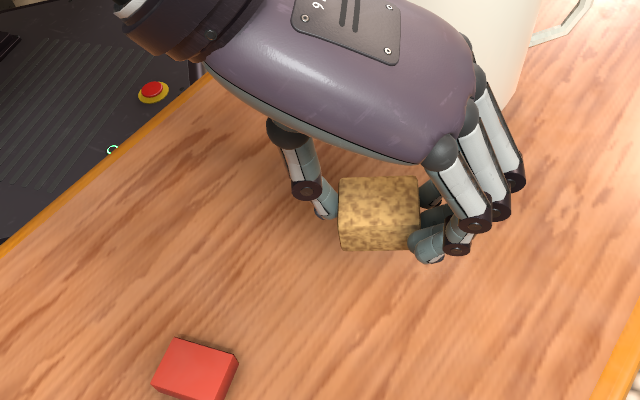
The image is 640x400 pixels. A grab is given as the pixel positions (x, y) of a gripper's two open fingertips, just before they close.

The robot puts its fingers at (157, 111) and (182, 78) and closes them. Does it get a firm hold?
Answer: No

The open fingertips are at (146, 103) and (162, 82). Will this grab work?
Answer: Yes

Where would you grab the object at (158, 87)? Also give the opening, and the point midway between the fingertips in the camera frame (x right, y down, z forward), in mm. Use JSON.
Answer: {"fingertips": [[135, 99], [171, 84]], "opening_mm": 59, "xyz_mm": [-255, -165, 847]}

